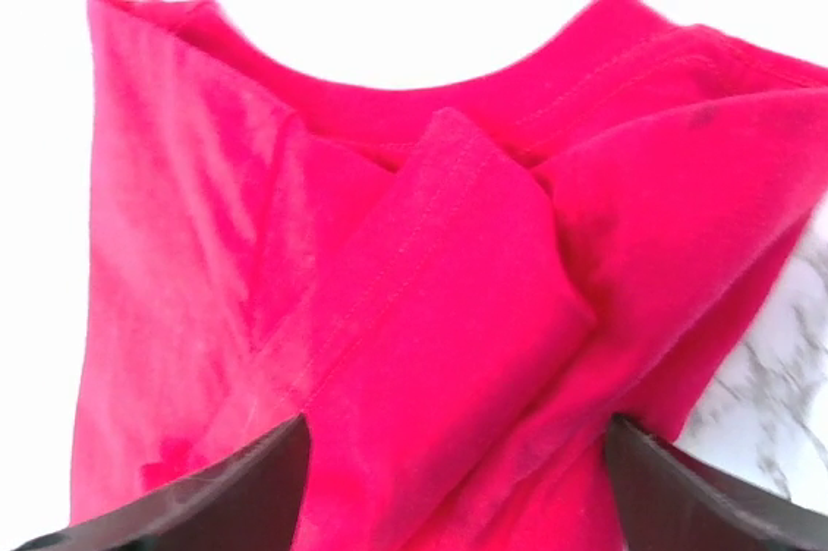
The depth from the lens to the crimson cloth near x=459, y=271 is six inches.
